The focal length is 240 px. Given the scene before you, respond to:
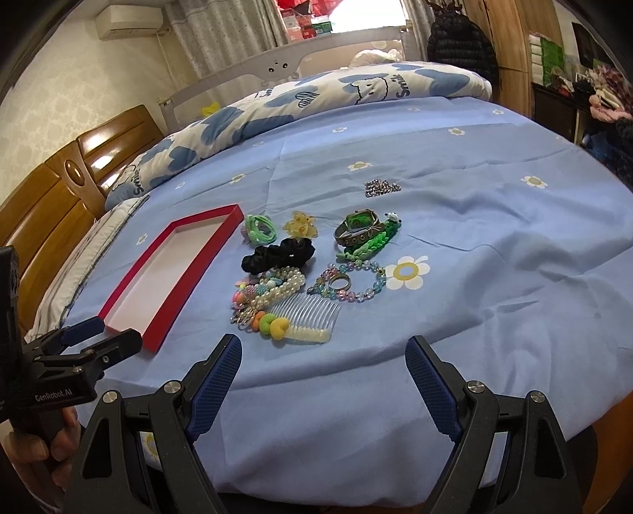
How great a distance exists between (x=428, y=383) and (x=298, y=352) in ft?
0.424

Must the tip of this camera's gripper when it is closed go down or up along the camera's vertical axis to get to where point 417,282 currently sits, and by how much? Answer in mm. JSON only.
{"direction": "up", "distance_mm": 26}

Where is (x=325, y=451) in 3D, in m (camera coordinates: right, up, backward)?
(0.003, -0.124, -0.135)

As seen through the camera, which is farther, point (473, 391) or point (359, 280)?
point (359, 280)

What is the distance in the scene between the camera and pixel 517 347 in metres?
0.139

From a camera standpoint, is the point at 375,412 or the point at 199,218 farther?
the point at 199,218

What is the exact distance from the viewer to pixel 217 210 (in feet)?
1.397

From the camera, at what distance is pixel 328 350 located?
0.621ft

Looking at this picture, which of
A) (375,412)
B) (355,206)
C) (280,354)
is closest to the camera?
(375,412)

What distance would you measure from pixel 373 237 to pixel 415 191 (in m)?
0.116

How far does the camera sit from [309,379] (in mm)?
175

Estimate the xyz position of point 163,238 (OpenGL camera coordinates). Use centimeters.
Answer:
(-34.6, 7.3, -45.1)

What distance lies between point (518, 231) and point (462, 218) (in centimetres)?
8.1

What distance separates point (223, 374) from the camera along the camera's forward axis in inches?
3.59

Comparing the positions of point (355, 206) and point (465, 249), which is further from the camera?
point (355, 206)

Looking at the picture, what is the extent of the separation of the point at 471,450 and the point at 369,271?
207 millimetres

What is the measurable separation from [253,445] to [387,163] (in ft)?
1.542

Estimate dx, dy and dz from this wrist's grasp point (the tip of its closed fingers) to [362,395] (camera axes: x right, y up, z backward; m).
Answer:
(0.028, -0.052, -0.027)

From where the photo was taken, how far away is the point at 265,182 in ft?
1.624

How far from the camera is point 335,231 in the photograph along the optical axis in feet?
0.964

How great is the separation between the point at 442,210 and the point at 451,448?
27.0 centimetres

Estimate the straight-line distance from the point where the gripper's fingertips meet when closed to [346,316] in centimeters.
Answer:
8.5

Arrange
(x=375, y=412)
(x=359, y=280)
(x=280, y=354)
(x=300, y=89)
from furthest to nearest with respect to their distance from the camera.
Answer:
(x=300, y=89) > (x=359, y=280) > (x=280, y=354) > (x=375, y=412)

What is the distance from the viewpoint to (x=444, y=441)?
0.384 feet

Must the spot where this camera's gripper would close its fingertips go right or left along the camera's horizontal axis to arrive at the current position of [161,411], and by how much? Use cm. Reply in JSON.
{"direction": "left", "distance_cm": 5.3}

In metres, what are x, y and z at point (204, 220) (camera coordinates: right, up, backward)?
(-0.238, 0.104, -0.448)

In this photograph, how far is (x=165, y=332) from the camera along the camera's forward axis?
25.3cm
